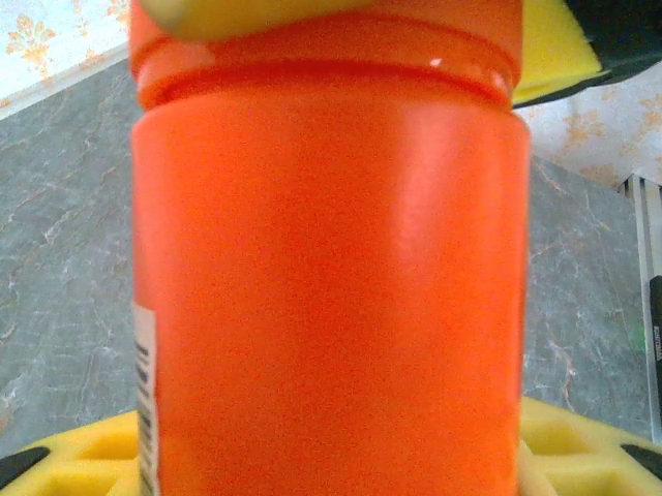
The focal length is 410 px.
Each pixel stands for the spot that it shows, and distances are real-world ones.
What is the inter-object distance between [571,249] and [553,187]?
112 mm

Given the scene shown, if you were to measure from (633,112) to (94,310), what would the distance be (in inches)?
27.52

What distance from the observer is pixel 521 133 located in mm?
54

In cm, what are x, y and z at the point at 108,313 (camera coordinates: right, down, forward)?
(-17.4, 5.2, 32.3)

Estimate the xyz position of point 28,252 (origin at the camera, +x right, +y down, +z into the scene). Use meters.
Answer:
(-0.251, 0.003, 0.340)

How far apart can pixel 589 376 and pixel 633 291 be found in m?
0.15

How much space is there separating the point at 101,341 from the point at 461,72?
1.092 feet

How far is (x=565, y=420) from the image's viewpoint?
0.07m

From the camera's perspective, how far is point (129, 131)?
1.489 feet

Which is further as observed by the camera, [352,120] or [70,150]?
[70,150]

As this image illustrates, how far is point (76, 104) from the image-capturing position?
1.523 ft

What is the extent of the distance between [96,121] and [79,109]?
0.098 feet

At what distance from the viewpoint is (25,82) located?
47.3 cm

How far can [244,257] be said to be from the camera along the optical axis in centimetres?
4.9

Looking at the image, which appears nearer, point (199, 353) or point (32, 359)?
point (199, 353)

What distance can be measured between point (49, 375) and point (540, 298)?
447 millimetres

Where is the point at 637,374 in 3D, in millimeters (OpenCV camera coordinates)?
(302, 122, 391)

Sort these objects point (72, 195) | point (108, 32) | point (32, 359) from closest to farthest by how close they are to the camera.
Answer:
point (32, 359), point (72, 195), point (108, 32)

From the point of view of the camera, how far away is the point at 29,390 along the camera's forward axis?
27.9cm

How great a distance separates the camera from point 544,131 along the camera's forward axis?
63.1 cm

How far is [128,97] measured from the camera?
1.609 ft

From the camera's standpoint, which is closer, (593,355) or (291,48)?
(291,48)

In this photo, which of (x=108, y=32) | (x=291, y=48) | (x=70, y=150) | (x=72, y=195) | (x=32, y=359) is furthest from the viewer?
(x=108, y=32)
